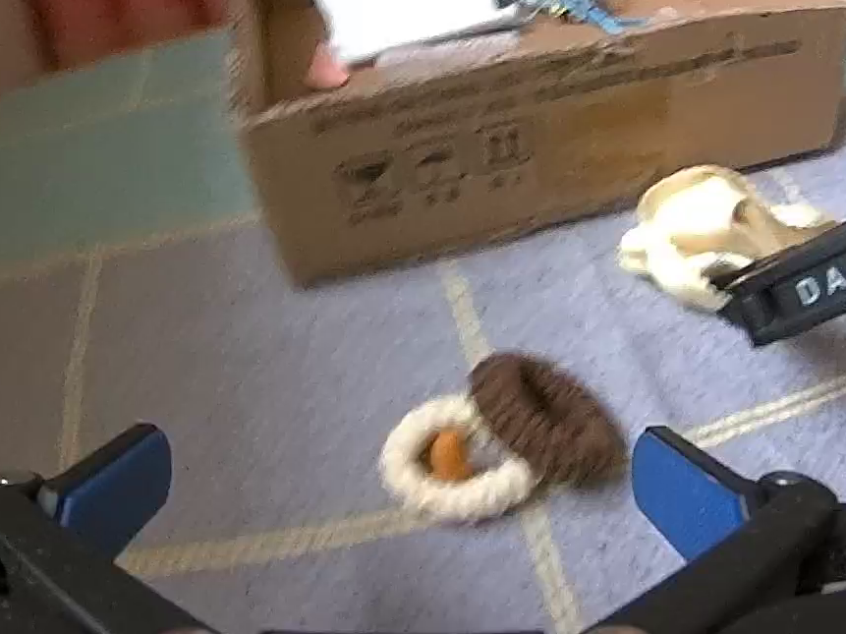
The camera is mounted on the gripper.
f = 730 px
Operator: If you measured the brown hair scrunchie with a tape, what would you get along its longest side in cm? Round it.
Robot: Around 5 cm
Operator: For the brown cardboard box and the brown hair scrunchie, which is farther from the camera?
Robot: The brown cardboard box
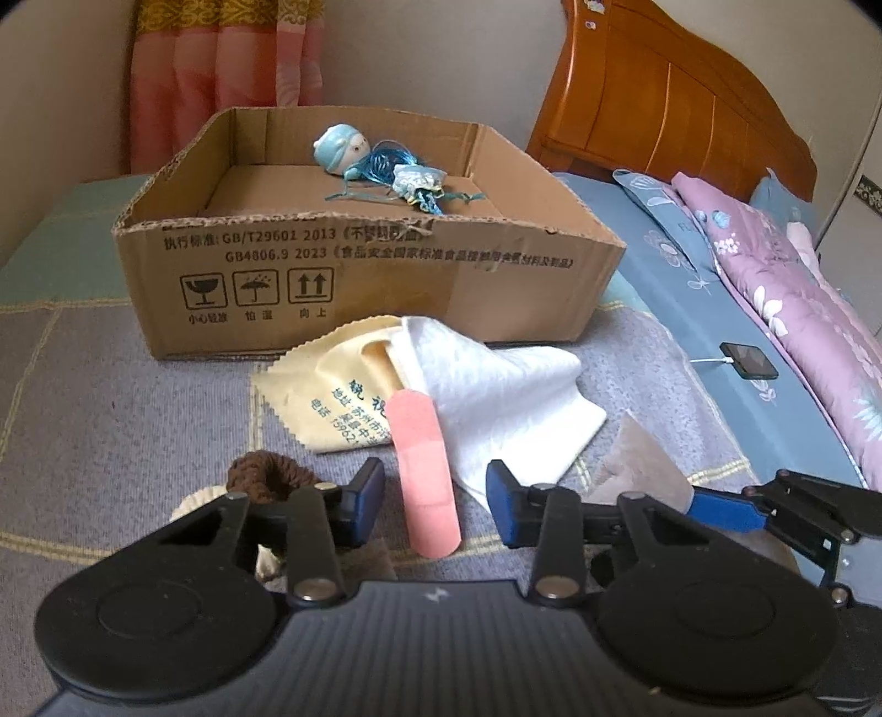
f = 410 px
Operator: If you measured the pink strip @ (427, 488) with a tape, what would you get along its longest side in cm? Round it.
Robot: Around 7 cm
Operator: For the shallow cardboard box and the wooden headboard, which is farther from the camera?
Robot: The wooden headboard
